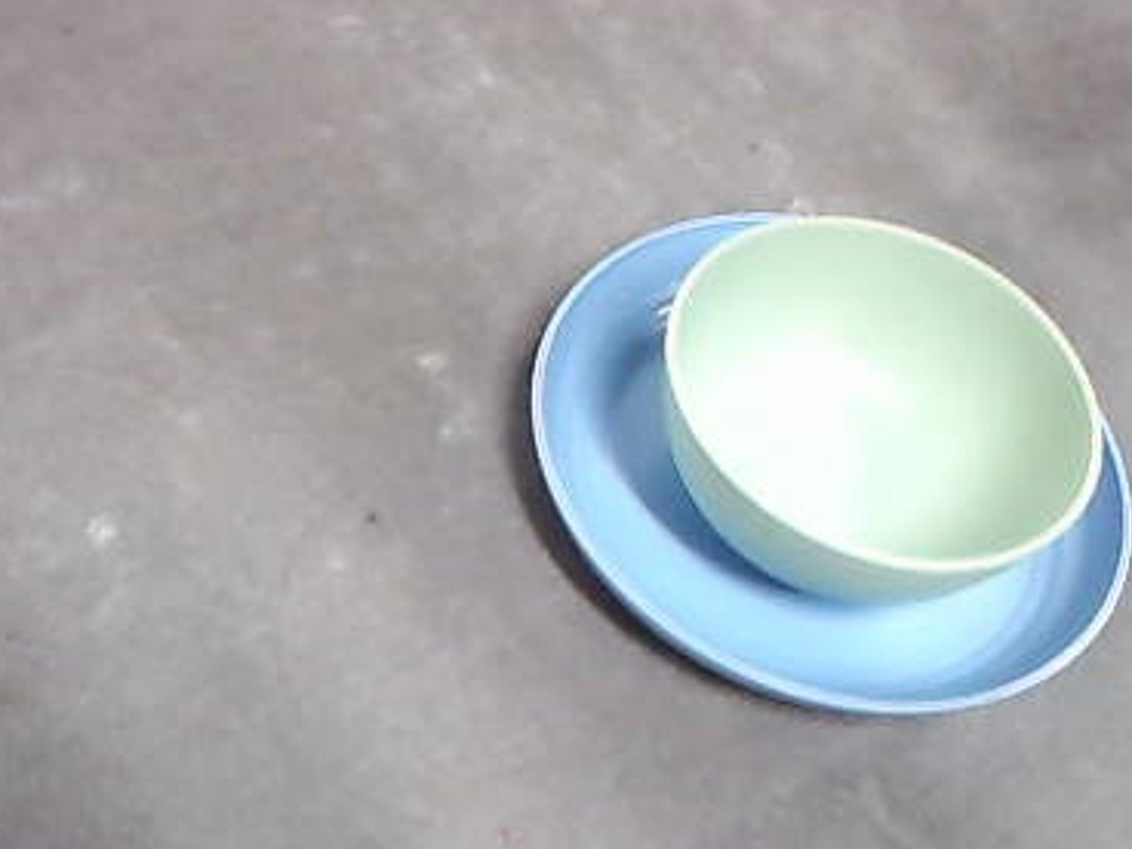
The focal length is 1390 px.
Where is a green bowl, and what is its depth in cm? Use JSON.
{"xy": [881, 416], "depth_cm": 48.5}
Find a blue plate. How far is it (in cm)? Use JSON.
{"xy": [970, 647], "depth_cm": 43.8}
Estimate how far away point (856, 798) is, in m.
0.413
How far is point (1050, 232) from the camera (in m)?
0.566
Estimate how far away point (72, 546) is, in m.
0.410
